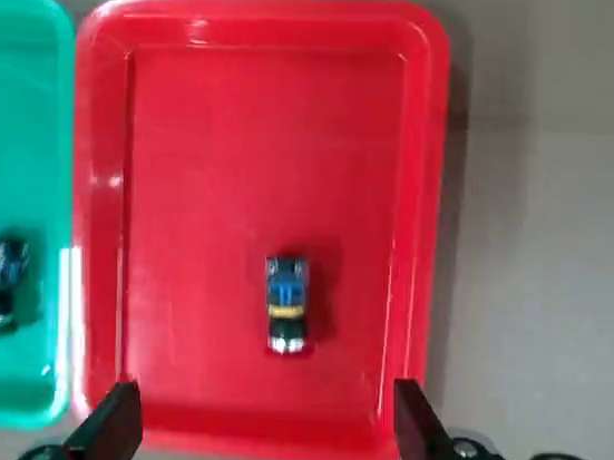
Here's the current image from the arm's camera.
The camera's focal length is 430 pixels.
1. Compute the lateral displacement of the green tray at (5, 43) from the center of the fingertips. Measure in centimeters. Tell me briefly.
Approximately 22.5 cm to the left.
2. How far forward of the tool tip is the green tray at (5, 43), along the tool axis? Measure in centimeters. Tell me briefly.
About 21.1 cm along the axis.
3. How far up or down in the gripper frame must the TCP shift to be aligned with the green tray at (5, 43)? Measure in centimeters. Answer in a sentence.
Nudge it 18.3 cm up.
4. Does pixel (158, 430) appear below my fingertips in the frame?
Yes.
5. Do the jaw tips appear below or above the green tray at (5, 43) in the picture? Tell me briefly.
In the picture, the jaw tips are below the green tray at (5, 43).
